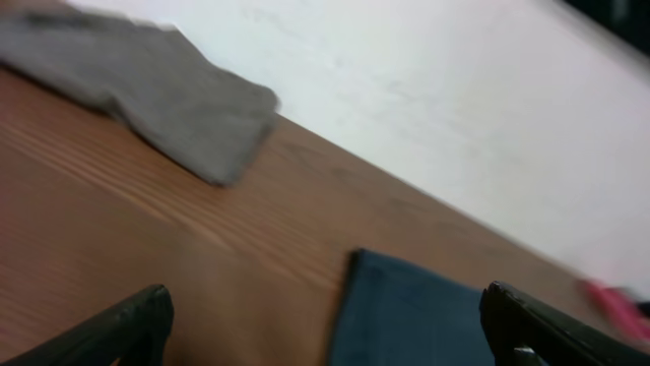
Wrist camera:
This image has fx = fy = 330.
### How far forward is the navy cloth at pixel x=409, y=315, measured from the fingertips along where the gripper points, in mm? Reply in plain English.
Looking down the gripper's axis, the fingertips are behind the navy cloth at pixel x=409, y=315 by 181 mm.

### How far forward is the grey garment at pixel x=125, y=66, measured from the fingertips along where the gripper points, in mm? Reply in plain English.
Looking down the gripper's axis, the fingertips are behind the grey garment at pixel x=125, y=66 by 340 mm.

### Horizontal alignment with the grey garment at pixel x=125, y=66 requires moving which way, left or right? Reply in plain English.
The side of the gripper that the grey garment at pixel x=125, y=66 is on is the left.

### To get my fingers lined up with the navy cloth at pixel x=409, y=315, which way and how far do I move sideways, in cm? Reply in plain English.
The off-center distance of the navy cloth at pixel x=409, y=315 from the gripper centerline is 9 cm to the right.

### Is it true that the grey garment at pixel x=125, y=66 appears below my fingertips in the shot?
No.

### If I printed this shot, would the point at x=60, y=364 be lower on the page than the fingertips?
Yes.

